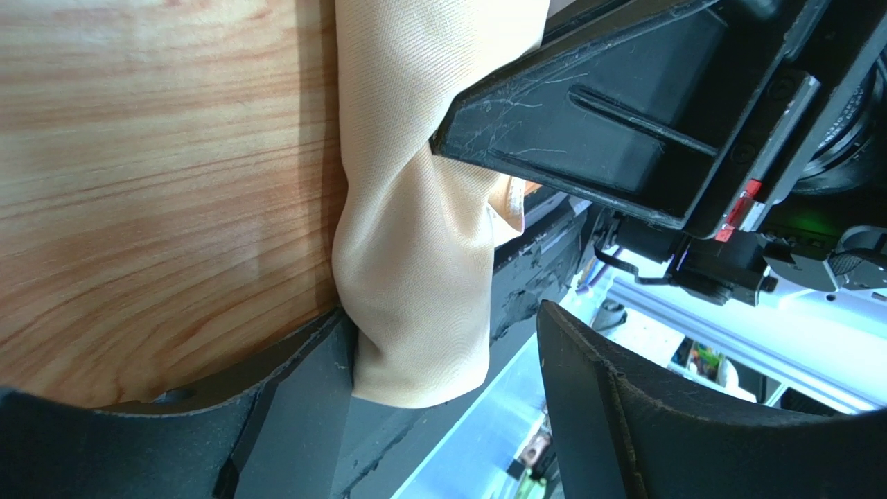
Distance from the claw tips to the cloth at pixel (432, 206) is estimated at 0.046 meters.
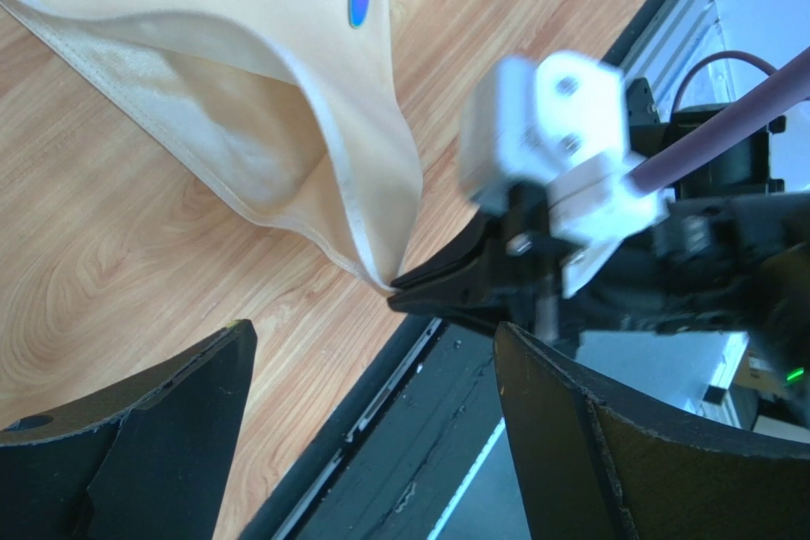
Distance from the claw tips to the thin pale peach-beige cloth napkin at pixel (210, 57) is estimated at 0.183 meters.
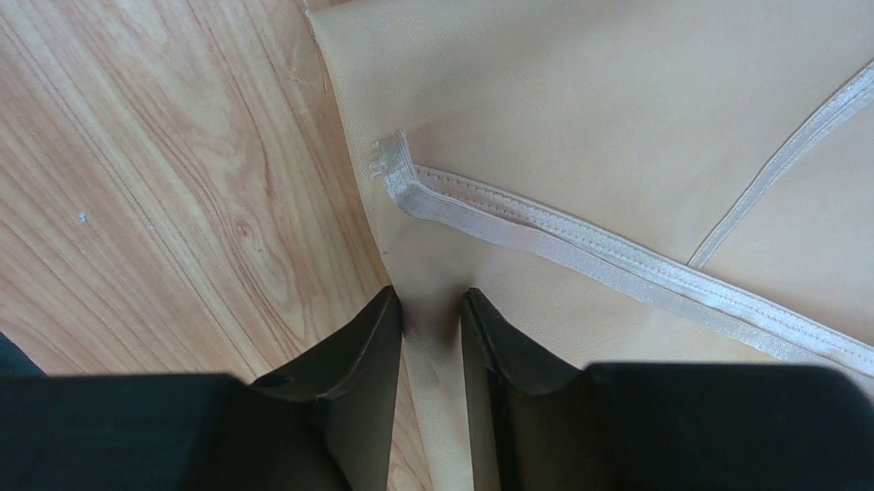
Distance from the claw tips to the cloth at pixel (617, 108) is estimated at 0.087 meters.
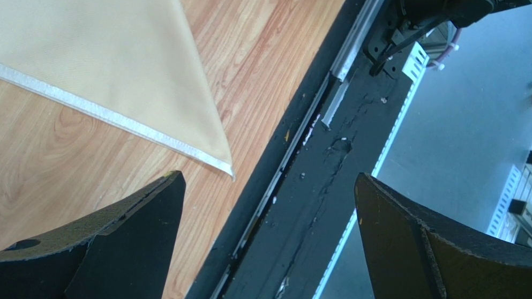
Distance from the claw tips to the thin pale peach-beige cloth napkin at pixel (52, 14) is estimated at 0.223 meters.
